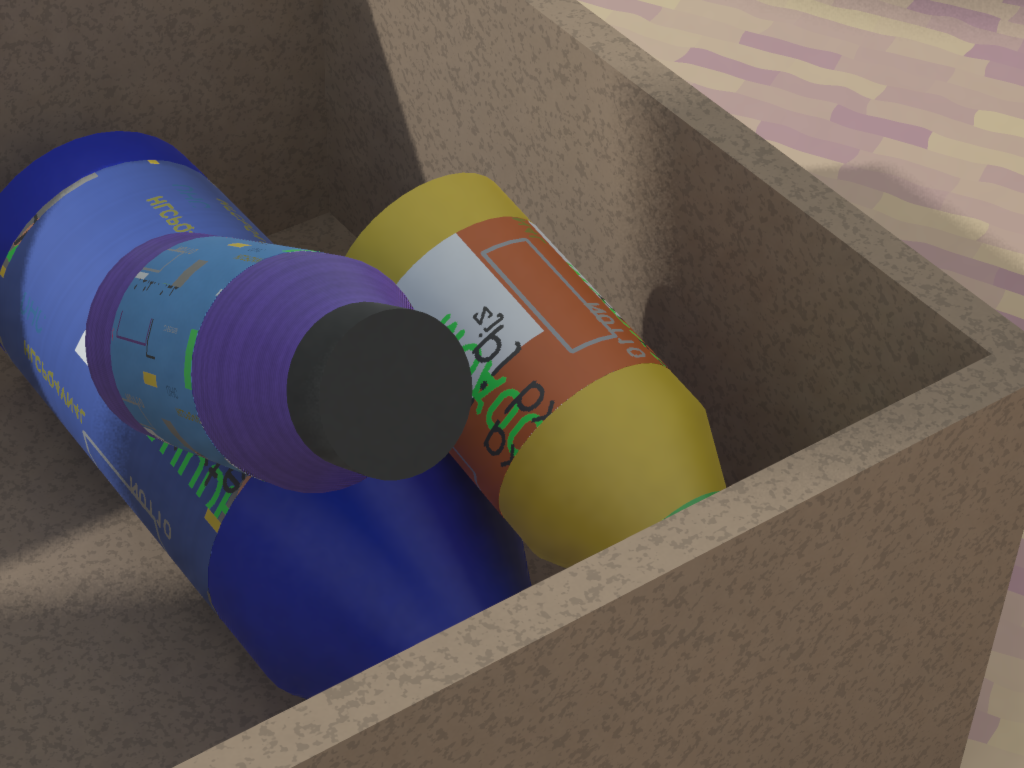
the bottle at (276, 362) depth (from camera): 37.3 cm
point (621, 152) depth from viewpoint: 47.7 cm
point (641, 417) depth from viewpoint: 41.4 cm
